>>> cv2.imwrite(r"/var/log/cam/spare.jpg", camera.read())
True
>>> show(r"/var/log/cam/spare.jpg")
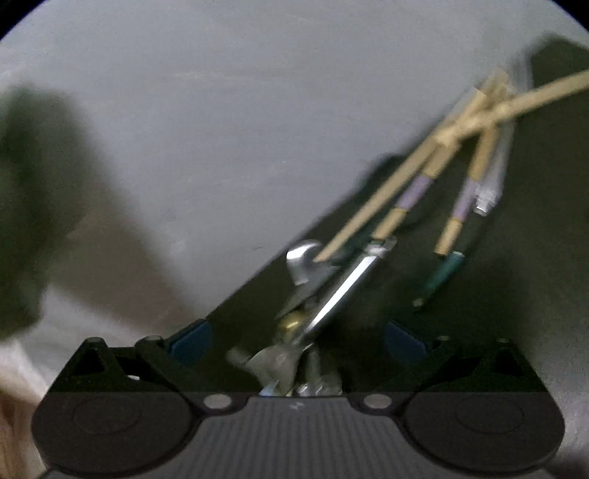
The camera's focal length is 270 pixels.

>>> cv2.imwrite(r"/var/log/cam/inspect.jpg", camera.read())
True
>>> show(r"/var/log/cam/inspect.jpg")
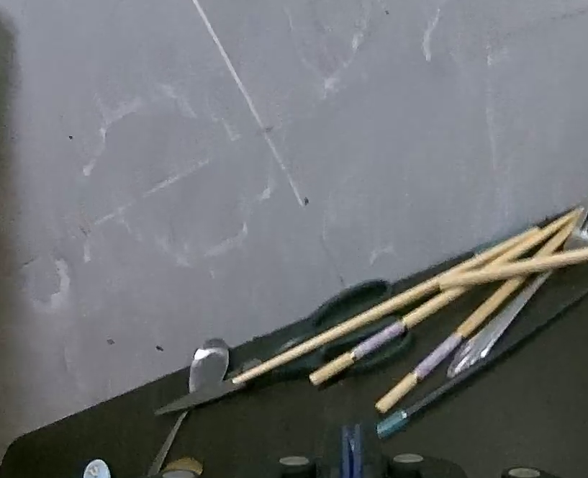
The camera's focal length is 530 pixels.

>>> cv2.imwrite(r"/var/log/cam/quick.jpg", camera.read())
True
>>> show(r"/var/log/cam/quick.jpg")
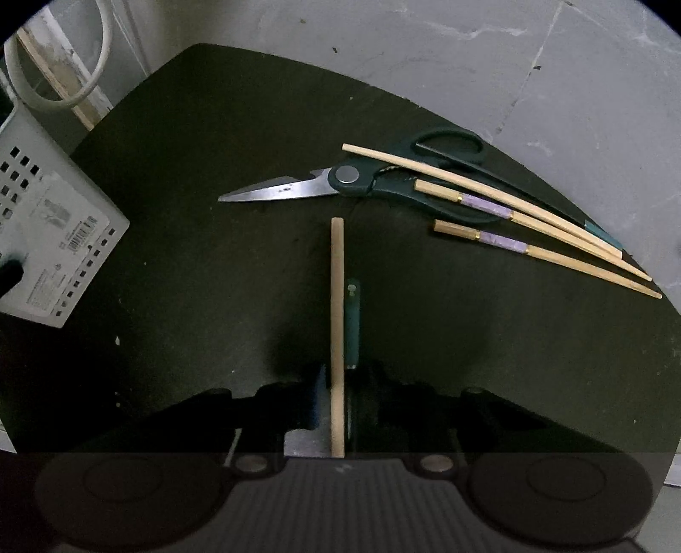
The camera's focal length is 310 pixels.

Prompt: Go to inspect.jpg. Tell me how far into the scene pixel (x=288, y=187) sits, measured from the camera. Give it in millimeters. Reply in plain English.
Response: Estimated at 349 mm.

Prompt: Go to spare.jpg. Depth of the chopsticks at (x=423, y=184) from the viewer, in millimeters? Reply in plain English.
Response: The chopsticks at (x=423, y=184) sit about 188 mm away.

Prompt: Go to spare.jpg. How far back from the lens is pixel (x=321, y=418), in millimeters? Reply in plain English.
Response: I'd estimate 50 mm.

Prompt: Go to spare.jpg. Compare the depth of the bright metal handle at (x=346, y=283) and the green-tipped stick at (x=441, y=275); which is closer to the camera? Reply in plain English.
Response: The green-tipped stick is closest.

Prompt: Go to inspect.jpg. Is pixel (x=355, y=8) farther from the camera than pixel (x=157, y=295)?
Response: nope

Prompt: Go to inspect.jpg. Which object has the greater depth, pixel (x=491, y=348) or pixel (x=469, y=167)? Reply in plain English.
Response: Pixel (x=469, y=167) is the more distant one.

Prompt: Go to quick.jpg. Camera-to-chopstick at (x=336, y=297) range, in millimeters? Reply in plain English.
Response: Depth: 170 mm.

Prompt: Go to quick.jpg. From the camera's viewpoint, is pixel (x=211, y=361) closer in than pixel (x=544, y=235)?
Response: yep

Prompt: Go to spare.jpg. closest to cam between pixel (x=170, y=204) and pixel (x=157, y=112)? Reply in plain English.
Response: Pretty sure it's pixel (x=157, y=112).

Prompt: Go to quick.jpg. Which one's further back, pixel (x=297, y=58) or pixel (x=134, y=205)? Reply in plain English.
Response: Farther: pixel (x=297, y=58)

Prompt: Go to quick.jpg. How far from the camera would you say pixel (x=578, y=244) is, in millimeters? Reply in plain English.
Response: Estimated at 182 mm.

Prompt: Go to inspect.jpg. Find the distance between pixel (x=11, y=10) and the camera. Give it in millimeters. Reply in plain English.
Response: Depth: 284 mm.

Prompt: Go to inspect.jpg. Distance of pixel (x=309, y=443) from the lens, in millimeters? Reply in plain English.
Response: 286 mm from the camera.

